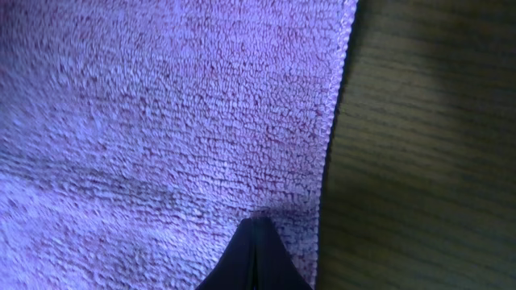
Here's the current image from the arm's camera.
Query: Is the purple cloth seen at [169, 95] leftward or rightward of the gripper? Use a full sentence.
Result: Measured against the claw, the purple cloth lies left.
Query: how much further forward from the jaw tips to the purple cloth
Use a full sentence.
Result: Counting only the direction the gripper points, the purple cloth is ahead of the jaw tips by 3.0 cm.
